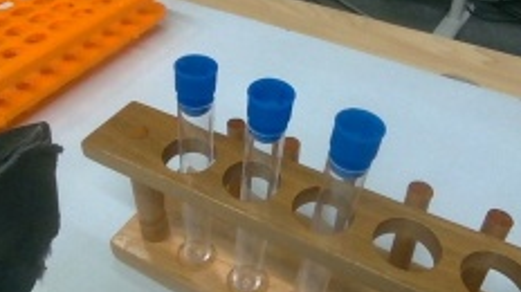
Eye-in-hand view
1. Which direction, right or left from the camera's perspective, does the blue screw cap at column 196, row 68 travel if someone pushes it directly toward the blue-capped tube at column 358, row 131?
Right.
2. Because of the blue-capped tube, which side of the frame is the risky lane, right or left?
Right.
3. If the items were listed from top to bottom as they appear in the image, would the blue-capped tube come after the blue screw cap at column 196, row 68?
Yes.
